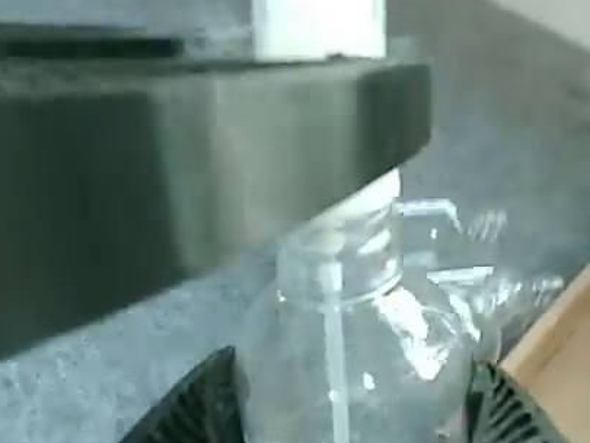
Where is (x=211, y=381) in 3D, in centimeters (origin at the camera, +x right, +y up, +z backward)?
(-1.4, -2.7, -11.1)

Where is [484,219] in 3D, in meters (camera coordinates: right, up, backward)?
(0.100, 0.001, -0.341)

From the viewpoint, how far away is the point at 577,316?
27.6cm

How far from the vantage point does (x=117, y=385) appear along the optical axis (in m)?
0.28

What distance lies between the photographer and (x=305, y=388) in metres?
0.10

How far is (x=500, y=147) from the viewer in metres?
0.38

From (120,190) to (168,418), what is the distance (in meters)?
0.05

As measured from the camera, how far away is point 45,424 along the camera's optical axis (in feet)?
0.89

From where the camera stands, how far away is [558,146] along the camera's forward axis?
14.95 inches

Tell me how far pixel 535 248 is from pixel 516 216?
24 mm

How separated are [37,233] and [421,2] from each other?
1.572ft

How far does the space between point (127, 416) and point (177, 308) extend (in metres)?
0.05

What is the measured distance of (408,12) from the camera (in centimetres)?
48.4

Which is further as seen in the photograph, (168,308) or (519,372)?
(168,308)

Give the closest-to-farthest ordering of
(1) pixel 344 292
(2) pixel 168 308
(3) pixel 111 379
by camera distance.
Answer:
(1) pixel 344 292 → (3) pixel 111 379 → (2) pixel 168 308

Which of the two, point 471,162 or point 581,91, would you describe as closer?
point 471,162

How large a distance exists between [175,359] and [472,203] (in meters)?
0.17

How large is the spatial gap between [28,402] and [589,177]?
304 millimetres

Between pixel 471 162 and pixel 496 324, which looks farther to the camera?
pixel 471 162

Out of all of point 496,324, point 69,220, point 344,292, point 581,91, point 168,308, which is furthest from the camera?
point 581,91

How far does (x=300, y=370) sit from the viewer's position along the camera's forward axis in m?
0.10

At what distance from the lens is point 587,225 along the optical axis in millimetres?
336

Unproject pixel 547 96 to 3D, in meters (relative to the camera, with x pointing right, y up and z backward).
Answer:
(0.163, 0.081, -0.413)
